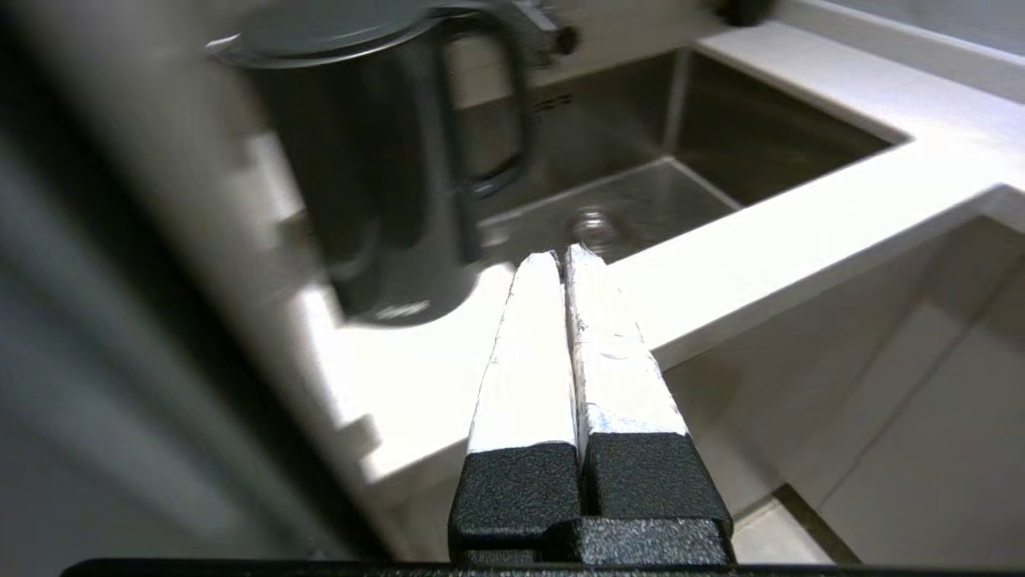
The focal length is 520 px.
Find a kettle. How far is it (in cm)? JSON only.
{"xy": [339, 61], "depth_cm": 29.0}
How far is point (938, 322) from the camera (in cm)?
66.1
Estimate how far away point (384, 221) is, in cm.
36.9
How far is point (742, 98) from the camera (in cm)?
79.3
